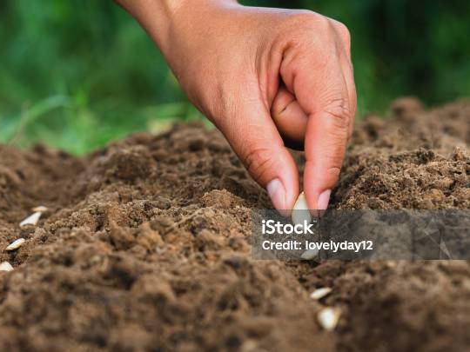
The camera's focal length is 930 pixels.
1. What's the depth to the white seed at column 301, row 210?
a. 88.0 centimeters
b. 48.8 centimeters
b.
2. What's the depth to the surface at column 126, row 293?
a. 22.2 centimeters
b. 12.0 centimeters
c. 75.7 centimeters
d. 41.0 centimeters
d.
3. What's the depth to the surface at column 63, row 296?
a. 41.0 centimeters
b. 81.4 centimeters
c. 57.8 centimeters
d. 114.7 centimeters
a.
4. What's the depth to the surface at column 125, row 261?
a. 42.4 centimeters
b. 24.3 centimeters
a.
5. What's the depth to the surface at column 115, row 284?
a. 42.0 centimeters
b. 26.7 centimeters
a.
